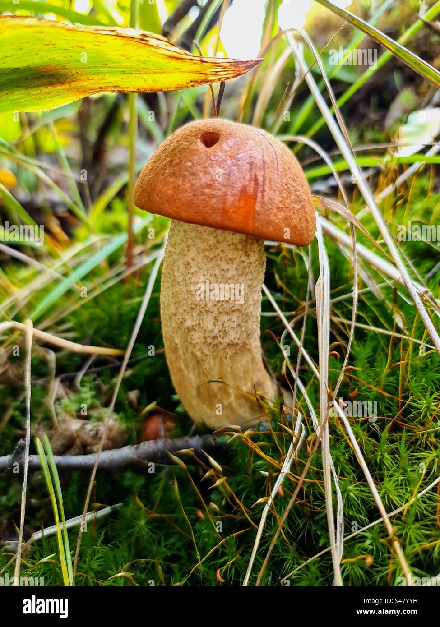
<question>Identify the one closer to the camera: the mushroom stem at 215,323 or the orange mushroom cap at 228,182. Reply in plain English.</question>
<answer>For the mushroom stem at 215,323 versus the orange mushroom cap at 228,182, closer to the camera is the orange mushroom cap.</answer>
<question>How far does the camera sit from the green grass blade at 60,504? Reply in plain English.</question>
<answer>Measured from the camera, the green grass blade at 60,504 is 19.8 cm away.</answer>
<question>Tell me the distance from the camera to the dry grass blade at 325,391. Reply in plain English.</question>
<answer>In this image, the depth of the dry grass blade at 325,391 is roughly 18.8 cm.</answer>
<question>distance camera the mushroom at 222,257
Reply in plain English.</question>
<answer>The distance between the lens and the mushroom at 222,257 is 20.5 cm.</answer>
<question>What's the range from the camera to the point at 87,492? Reply in plain English.</question>
<answer>The point at 87,492 appears at a camera distance of 22.1 cm.</answer>
<question>Which is farther out, the point at 181,248 or the point at 28,87? Reply in plain English.</question>
<answer>Depth comparison of the point at 181,248 and the point at 28,87: the farther is the point at 181,248.</answer>
<question>Depth reading at the point at 210,305? Reply in plain English.</question>
<answer>The depth at the point at 210,305 is 21.1 cm.</answer>
